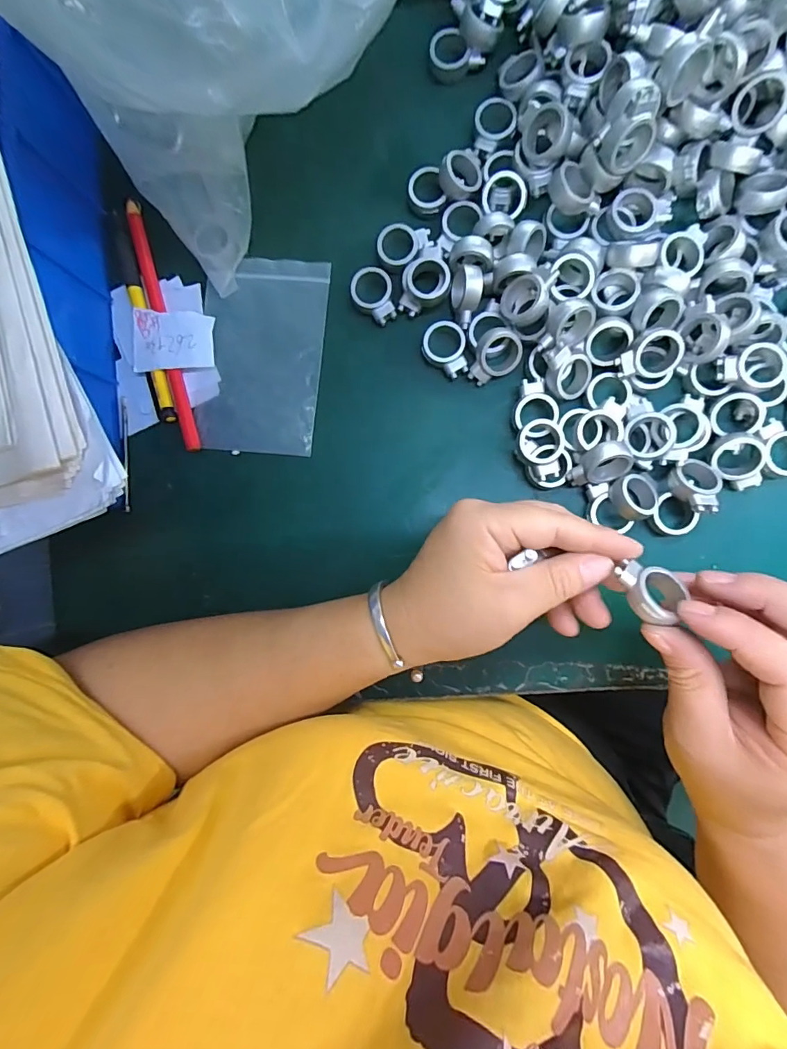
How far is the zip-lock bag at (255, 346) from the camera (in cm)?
28.5
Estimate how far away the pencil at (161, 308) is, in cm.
28.7
